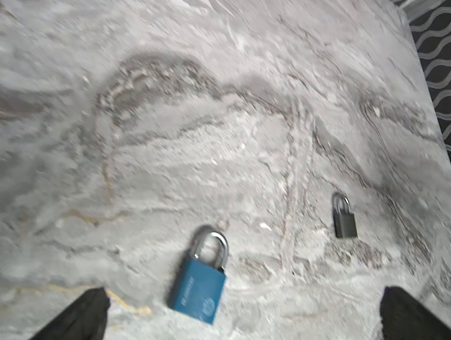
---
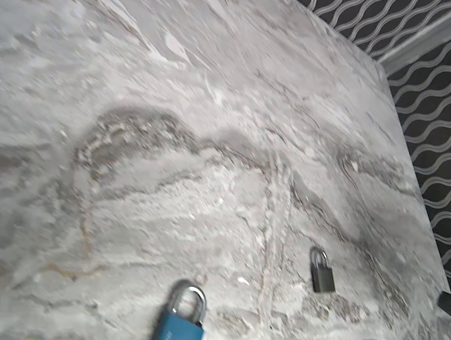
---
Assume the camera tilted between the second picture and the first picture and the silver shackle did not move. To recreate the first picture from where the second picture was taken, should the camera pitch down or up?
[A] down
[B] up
A
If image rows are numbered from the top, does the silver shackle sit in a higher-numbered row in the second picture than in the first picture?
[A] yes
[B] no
A
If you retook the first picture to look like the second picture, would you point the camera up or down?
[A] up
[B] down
A
